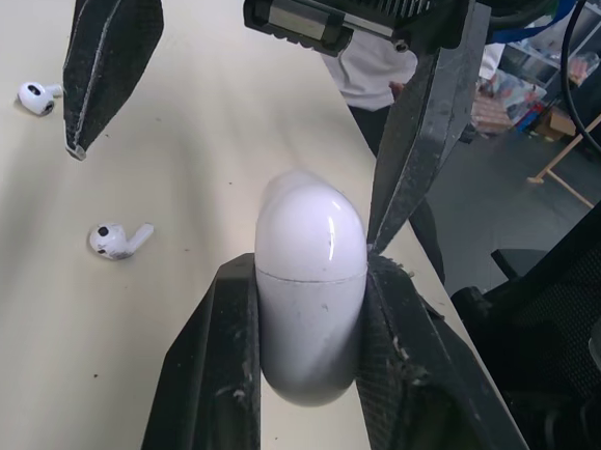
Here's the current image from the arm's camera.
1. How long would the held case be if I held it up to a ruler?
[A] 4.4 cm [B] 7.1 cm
[A]
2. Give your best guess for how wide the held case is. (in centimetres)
1.9 cm
